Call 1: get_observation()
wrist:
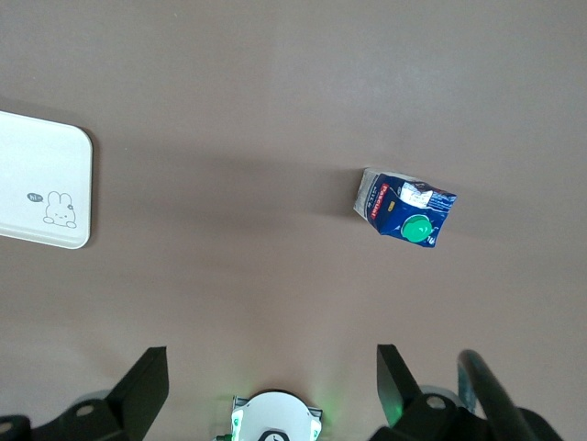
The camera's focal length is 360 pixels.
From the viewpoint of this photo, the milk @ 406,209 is 0.394 metres away.
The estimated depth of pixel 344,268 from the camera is 0.638 metres.
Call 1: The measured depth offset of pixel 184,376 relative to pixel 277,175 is 0.132 metres.
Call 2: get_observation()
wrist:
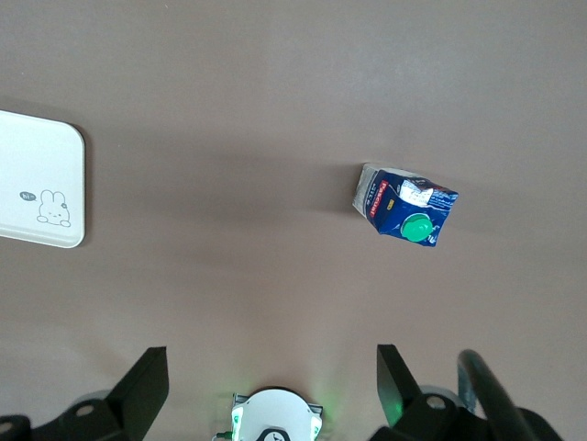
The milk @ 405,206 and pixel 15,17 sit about 0.621 metres from each other.
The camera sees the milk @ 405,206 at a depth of 0.380 metres.
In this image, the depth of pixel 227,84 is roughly 0.540 metres.
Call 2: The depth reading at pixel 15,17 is 0.523 metres.
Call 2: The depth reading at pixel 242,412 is 0.711 metres.
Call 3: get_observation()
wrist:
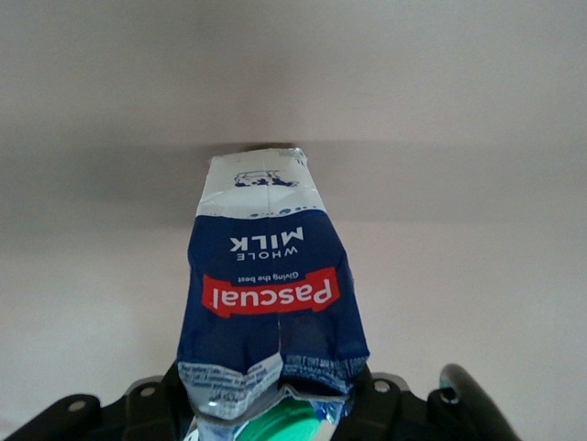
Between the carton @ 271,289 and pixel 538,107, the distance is 0.279 metres.
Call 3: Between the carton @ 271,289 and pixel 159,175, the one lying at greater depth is pixel 159,175.
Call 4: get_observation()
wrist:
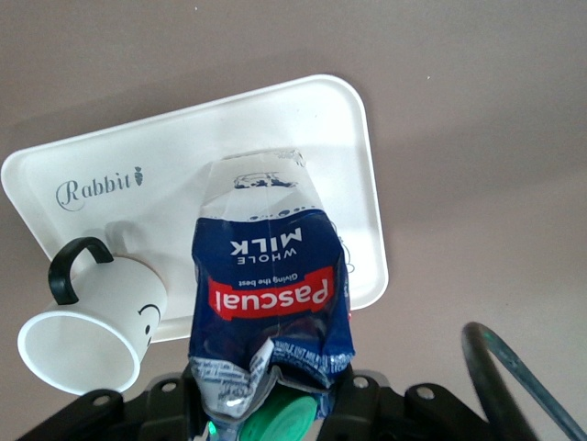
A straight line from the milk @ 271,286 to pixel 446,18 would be 0.230 metres long.
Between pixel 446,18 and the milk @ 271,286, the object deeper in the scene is pixel 446,18.
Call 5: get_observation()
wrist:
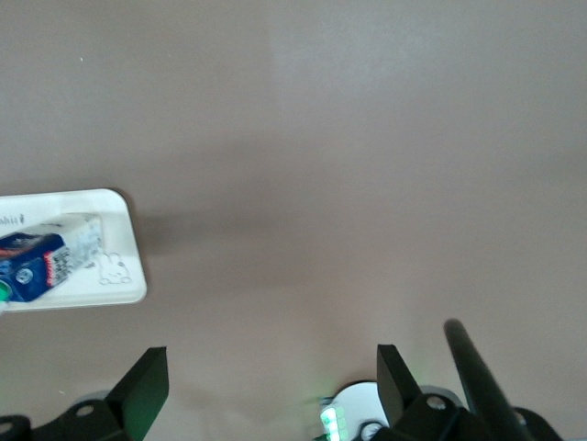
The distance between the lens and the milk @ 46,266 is 0.477 metres.
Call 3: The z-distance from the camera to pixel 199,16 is 0.244 metres.
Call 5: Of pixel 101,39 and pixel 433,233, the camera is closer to pixel 101,39.
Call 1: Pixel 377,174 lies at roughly 0.496 metres from the camera.
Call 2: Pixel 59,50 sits 0.535 metres from the camera.
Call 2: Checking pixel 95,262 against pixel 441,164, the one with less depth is pixel 441,164.
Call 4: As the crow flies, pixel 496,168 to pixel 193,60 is 0.258 metres.
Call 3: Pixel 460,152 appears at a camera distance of 0.306 metres.
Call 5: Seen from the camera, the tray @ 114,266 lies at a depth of 0.648 metres.
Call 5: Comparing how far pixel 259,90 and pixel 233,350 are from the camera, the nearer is pixel 259,90.
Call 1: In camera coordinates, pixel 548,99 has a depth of 0.539 metres.
